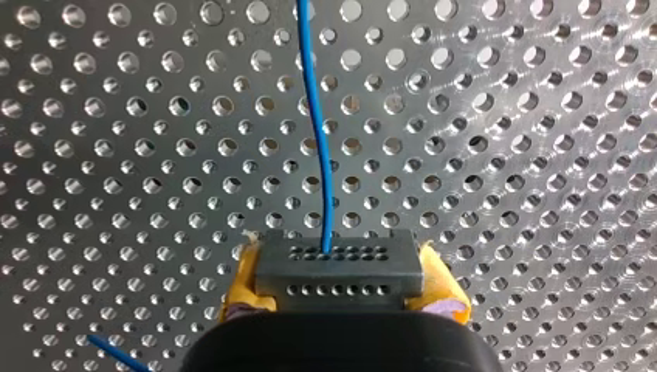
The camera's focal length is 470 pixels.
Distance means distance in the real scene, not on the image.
Distance (the spot at (265,93), the spot at (578,141))	150mm
the spot at (265,93) camera distance	215mm
measured distance the spot at (200,301) to the spot at (425,289)	186mm
depth reading for the spot at (174,244)	250mm
foreground pick, the spot at (425,289) vs the spot at (403,112)	the spot at (425,289)
